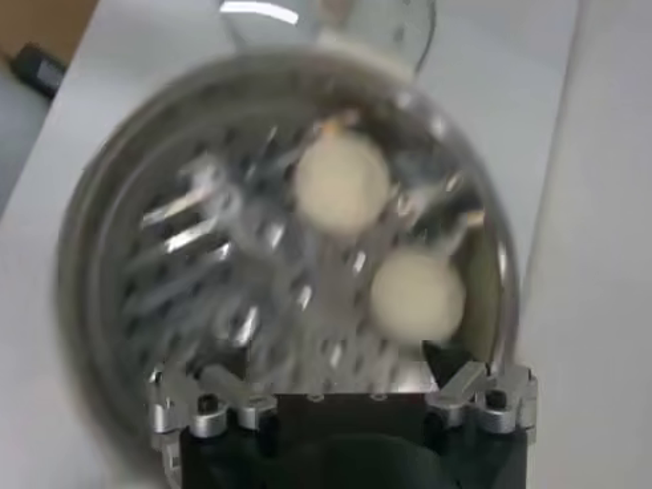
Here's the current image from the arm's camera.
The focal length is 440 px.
- Between pixel (343, 275) and pixel (566, 24), which is nearer the lens?
= pixel (343, 275)
- Let me know the depth of pixel (647, 408). Report lengths in millimetres.
= 588
- Need the farther of pixel (114, 412) and pixel (567, 146) from the camera.
= pixel (567, 146)
- How much more distant from the viewpoint is pixel (11, 342) than pixel (298, 425) (millimetres)?
= 241
- What's the as-the-crow-flies distance from pixel (343, 275) to pixel (566, 24) (millimetres)?
= 598
